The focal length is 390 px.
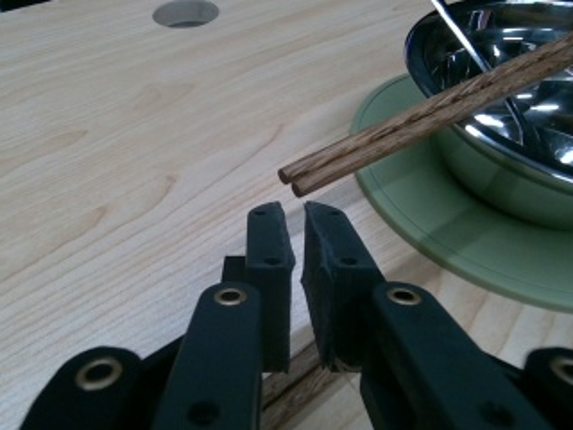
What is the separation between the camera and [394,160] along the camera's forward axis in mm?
187

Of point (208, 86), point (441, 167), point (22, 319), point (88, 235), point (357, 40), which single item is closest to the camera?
point (22, 319)

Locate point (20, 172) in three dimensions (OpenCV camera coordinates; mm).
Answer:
(-130, -21, 178)

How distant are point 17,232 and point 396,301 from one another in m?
0.159

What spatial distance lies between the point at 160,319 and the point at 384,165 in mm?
119

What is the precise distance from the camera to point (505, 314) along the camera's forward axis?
14.5 centimetres

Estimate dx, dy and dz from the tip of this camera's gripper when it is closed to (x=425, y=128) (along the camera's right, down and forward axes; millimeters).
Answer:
(43, -35, 11)

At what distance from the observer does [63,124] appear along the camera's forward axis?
0.667 ft

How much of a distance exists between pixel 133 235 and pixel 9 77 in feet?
0.532

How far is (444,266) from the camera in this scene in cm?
15.6

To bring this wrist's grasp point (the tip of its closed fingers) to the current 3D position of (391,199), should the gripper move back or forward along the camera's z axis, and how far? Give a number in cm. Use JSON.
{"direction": "forward", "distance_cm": 5.9}

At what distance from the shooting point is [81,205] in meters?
0.167

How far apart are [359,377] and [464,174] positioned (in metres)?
0.094

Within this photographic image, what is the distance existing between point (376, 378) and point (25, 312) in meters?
0.128

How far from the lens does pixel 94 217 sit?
163 mm

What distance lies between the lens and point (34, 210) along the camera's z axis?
0.538 feet

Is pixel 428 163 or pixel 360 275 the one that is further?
pixel 428 163

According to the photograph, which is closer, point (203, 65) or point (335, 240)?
point (335, 240)

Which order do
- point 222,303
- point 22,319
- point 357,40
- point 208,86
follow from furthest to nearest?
1. point 357,40
2. point 208,86
3. point 22,319
4. point 222,303

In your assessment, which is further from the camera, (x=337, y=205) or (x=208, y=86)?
(x=208, y=86)

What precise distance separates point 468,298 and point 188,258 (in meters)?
0.107

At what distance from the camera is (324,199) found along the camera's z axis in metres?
0.177

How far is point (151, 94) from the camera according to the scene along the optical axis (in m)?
0.224

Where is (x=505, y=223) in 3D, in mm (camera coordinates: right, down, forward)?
(90, 3, 167)

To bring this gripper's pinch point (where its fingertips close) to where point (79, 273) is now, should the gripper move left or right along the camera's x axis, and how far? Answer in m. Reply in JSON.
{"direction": "left", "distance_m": 0.081}

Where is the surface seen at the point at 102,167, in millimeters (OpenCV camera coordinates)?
(-90, -23, 183)

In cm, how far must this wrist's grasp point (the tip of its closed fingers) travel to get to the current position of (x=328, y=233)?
2.5
